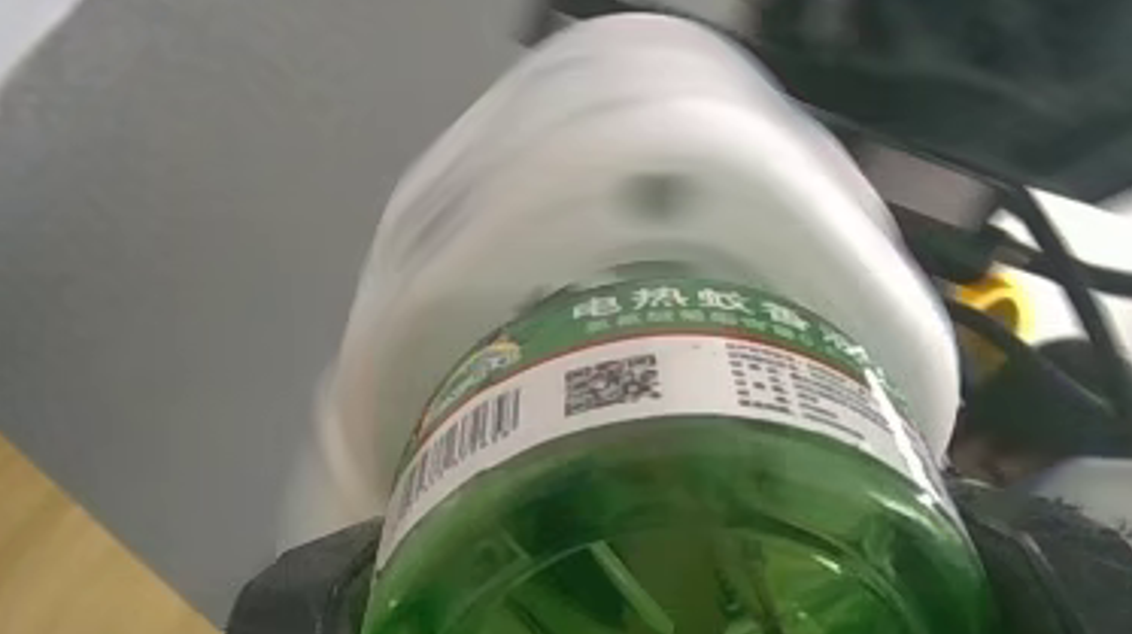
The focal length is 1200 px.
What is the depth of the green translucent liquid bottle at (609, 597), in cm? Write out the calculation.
Real span: about 3.9 cm
Edge pixels: (374, 597), (984, 597)
Span in the image = 984 - 374 = 610 px
Distance from the camera = focal length * real span / span in the image = 1200 * 3.9 / 610 = 7.7 cm
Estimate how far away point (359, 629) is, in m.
0.081
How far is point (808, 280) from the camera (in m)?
0.111
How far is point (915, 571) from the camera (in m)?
0.074
